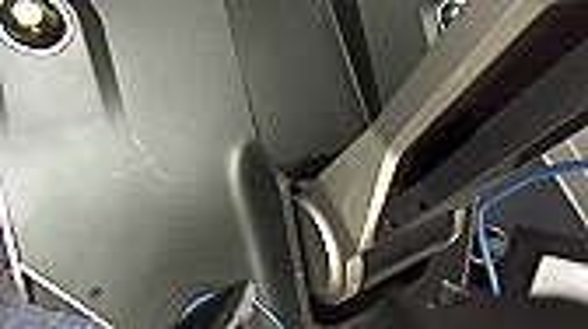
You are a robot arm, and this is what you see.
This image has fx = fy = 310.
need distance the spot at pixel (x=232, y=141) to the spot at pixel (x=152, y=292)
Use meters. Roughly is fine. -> Close to 0.16 m.
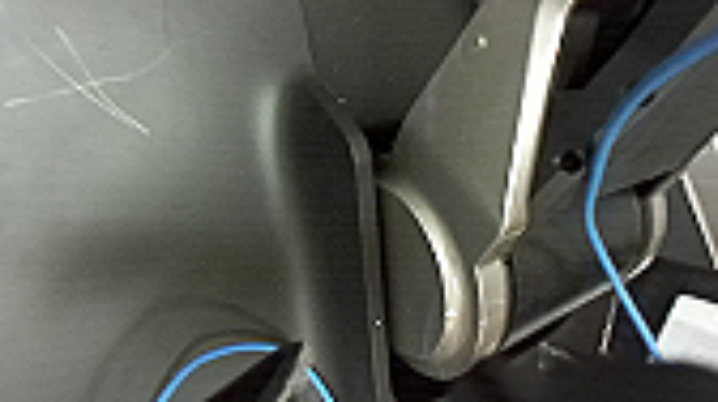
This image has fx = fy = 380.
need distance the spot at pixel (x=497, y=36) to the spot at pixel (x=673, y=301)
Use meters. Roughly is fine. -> Close to 0.85 m.
